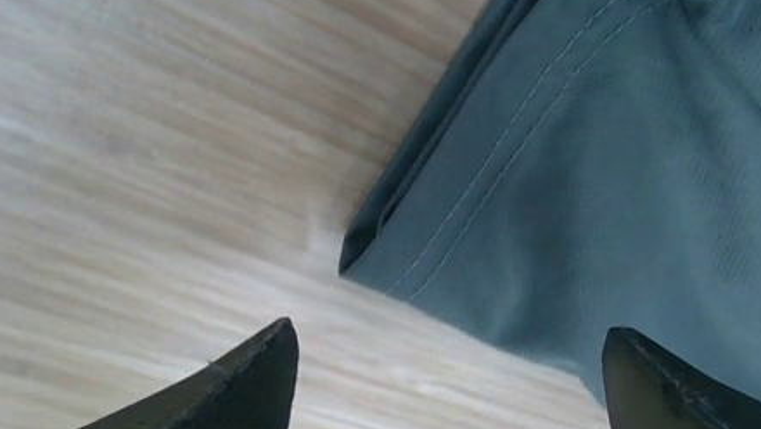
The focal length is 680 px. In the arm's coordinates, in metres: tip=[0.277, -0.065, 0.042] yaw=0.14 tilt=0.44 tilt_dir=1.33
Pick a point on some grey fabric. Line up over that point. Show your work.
Grey fabric: pixel (720, 130)
Where the gripper would land: (436, 278)
Gap right in the image ≈ 0.074 m
Gap up in the image ≈ 0.035 m
Image right, in the arm's axes = (cos(yaw), sin(yaw)) = (cos(0.14), sin(0.14)) = (0.990, 0.140)
Image up, in the arm's axes = (-sin(yaw), cos(yaw)) = (-0.140, 0.990)
Move = gap right × image right + gap up × image up = 0.074 × (0.990, 0.140) + 0.035 × (-0.140, 0.990) = (0.068, 0.045) m
Goal = tip + move = (0.277, -0.065) + (0.068, 0.045) = (0.345, -0.020) m
Length of the move = √(0.068² + 0.045²) = 0.082 m
Lined up already (within 0.02 m)? 0.082 ≥ 0.02, so no
